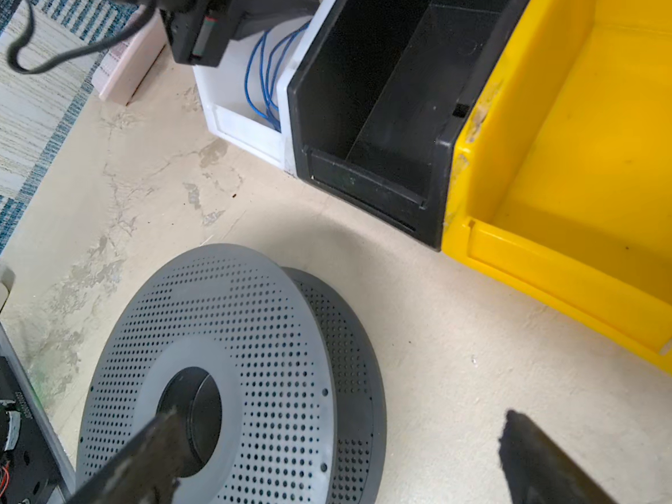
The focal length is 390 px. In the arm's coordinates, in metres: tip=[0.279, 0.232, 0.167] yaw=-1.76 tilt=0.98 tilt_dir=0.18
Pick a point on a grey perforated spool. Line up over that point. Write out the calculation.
Grey perforated spool: at (273, 357)
Spot straight below the gripper: (462, 419)
Gap right in the picture: about -0.083 m
Gap up in the picture: about 0.030 m
Picture right, in the arm's axes = (cos(yaw), sin(yaw)) = (cos(-1.76), sin(-1.76)) = (-0.188, -0.982)
Picture up, in the arm's axes = (-sin(yaw), cos(yaw)) = (0.982, -0.188)
Move = gap right * picture right + gap up * picture up = -0.083 * (-0.188, -0.982) + 0.030 * (0.982, -0.188) = (0.045, 0.076) m
Target = tip + move = (0.279, 0.232) + (0.045, 0.076) = (0.324, 0.308) m
Distance to move = sqrt(0.045^2 + 0.076^2) = 0.088 m
Lined up before the move (within 0.02 m)? 0.088 >= 0.02, so no
